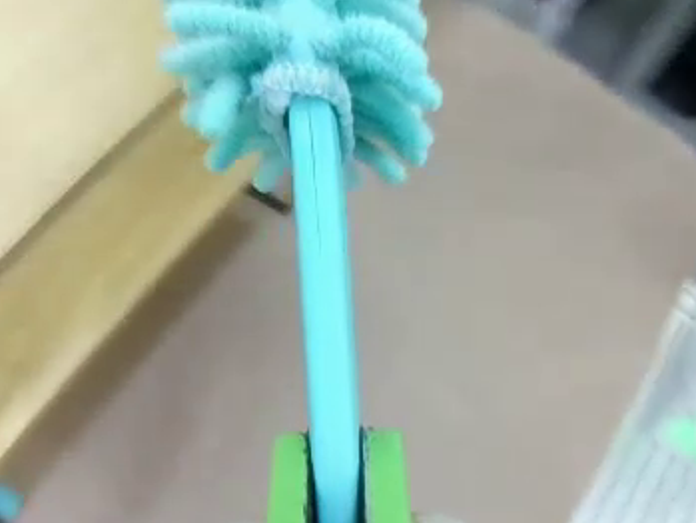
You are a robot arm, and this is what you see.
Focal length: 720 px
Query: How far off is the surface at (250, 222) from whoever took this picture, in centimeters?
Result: about 69.9 cm
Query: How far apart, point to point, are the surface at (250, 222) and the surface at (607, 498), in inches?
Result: about 20.4 in
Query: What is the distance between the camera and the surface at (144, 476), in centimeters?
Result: about 57.7 cm
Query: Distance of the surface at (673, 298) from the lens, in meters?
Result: about 0.753 m
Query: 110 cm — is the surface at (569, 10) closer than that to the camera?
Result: nope
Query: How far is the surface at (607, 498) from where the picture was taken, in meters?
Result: about 0.789 m
